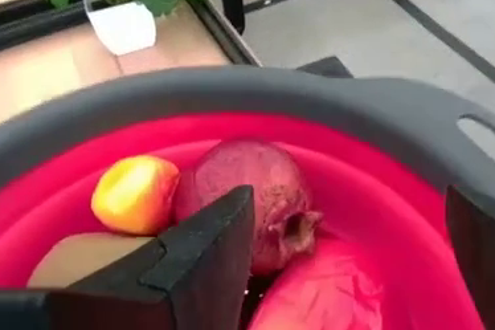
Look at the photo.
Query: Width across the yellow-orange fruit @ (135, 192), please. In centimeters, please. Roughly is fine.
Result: Something like 3 centimeters.
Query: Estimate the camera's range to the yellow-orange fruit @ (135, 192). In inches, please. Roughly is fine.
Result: Around 6 inches.
